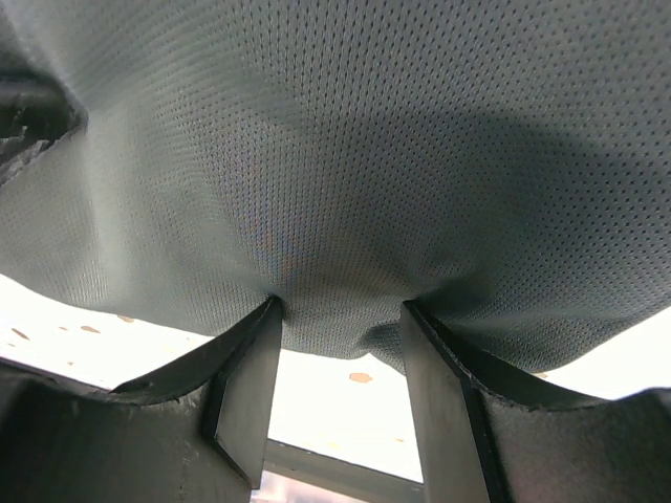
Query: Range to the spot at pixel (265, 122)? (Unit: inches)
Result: About 3.7 inches.
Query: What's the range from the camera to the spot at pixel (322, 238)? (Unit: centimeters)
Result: About 11.5 centimeters.
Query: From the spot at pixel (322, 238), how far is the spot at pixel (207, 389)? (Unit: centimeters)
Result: About 5.4 centimeters.
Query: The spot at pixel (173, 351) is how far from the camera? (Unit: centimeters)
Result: About 26.9 centimeters.
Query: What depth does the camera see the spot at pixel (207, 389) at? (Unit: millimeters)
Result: About 73 millimeters.
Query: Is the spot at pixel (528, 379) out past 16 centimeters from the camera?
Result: No.
